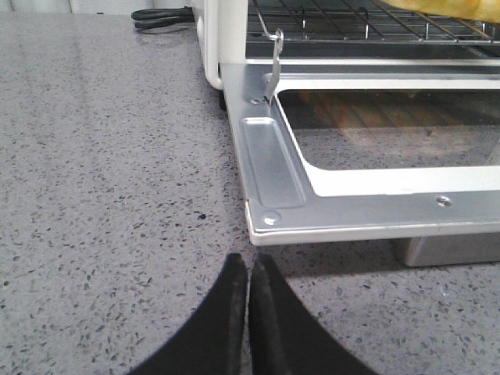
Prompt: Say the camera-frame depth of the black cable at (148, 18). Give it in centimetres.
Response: 45.8

